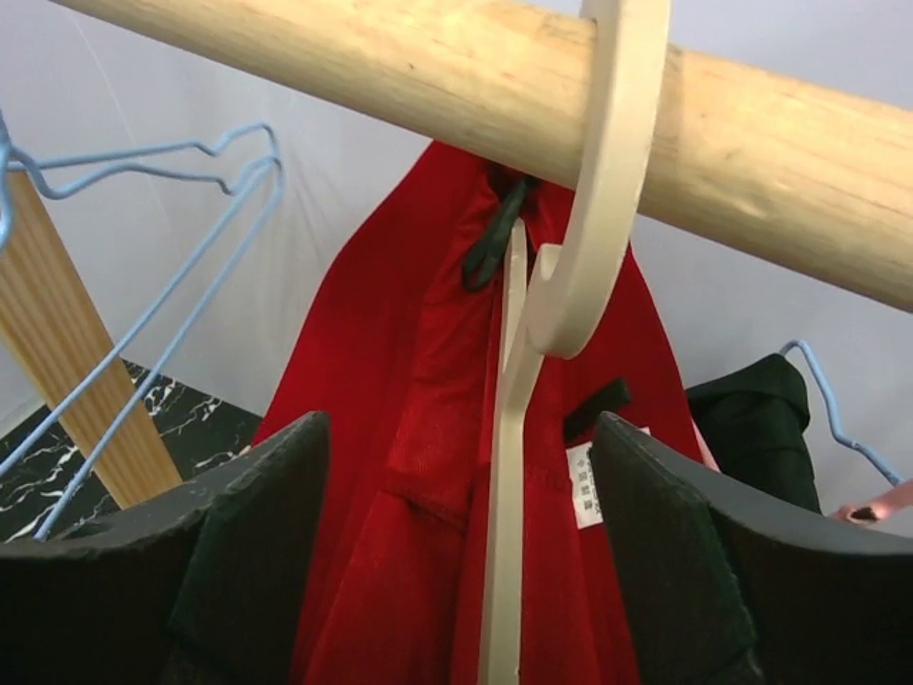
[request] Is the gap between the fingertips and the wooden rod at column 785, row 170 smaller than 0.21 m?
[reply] Yes.
